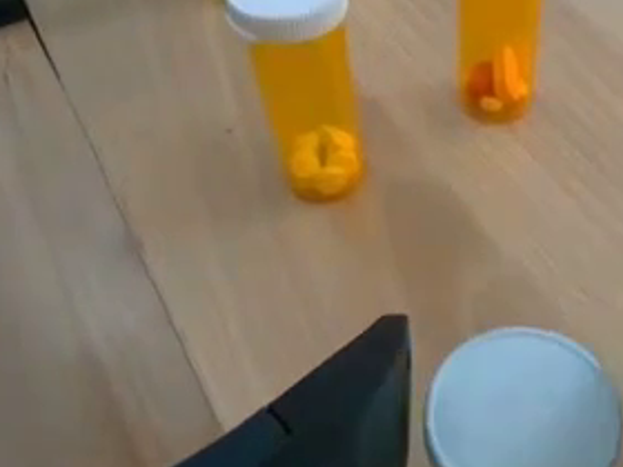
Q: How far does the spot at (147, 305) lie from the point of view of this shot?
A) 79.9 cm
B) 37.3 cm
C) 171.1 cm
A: B
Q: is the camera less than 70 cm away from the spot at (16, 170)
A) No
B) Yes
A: B
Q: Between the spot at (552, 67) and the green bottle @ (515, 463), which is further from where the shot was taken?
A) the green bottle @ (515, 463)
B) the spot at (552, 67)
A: B
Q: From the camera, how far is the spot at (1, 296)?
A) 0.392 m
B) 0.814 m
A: A
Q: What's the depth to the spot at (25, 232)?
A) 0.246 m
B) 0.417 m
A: B
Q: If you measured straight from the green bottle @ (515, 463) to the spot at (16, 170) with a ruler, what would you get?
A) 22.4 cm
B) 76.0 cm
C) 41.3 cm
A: C
